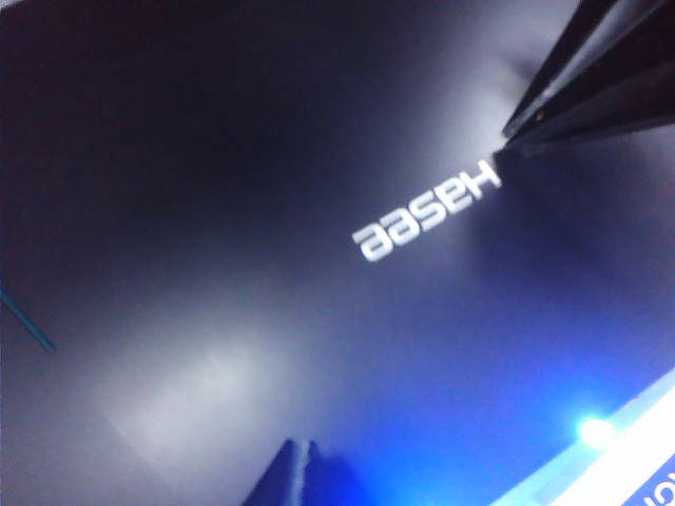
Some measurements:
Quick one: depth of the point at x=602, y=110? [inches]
4.4 inches
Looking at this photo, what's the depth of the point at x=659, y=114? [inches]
4.0 inches
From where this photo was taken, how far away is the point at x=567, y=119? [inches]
4.7 inches
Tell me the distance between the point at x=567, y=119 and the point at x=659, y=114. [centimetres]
2.1 centimetres
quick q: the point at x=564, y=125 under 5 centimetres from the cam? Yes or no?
No
